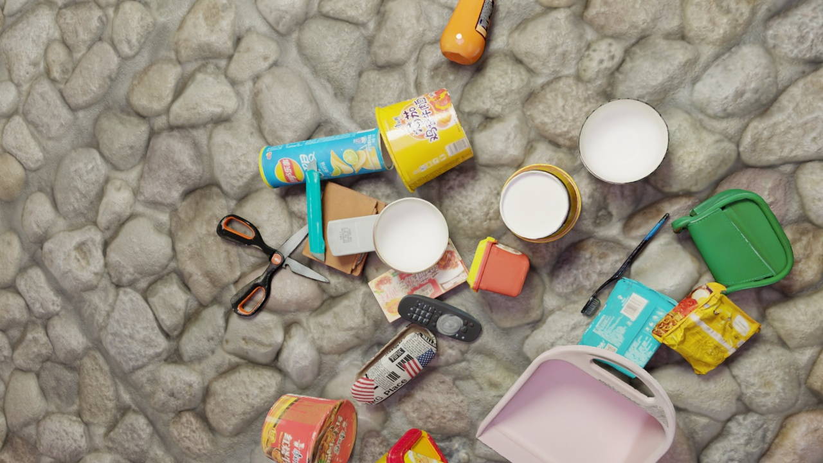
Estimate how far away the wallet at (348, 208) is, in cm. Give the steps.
Opposite edges: (356, 191), (329, 266)
Real span parallel to the image plane ≈ 13.2 cm
Span in pixels = √((356 - 329)² + (266 - 191)²) = 80 px
Focal length ≈ 590 px
Distance = focal length × real span / span in pixels = 590 × 13.2 / 80 = 97.3 cm
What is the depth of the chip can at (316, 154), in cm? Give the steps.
Opposite edges: (260, 168), (381, 149)
Real span parallel to the image plane ≈ 19.8 cm
Span in pixels = √((381 - 260)² + (168 - 149)²) = 122 px
Distance = focal length × real span / span in pixels = 590 × 19.8 / 122 = 95.8 cm
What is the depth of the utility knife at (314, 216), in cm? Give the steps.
Opposite edges: (313, 159), (318, 260)
Real span parallel to the image plane ≈ 16.1 cm
Span in pixels = √((318 - 313)² + (260 - 159)²) = 101 px
Distance = focal length × real span / span in pixels = 590 × 16.1 / 101 = 94.0 cm
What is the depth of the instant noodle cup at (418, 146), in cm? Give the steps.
Opposite edges: (377, 107), (413, 191)
Real span parallel to the image plane ≈ 13.6 cm
Span in pixels = √((413 - 377)² + (191 - 107)²) = 91 px
Distance = focal length × real span / span in pixels = 590 × 13.6 / 91 = 88.2 cm
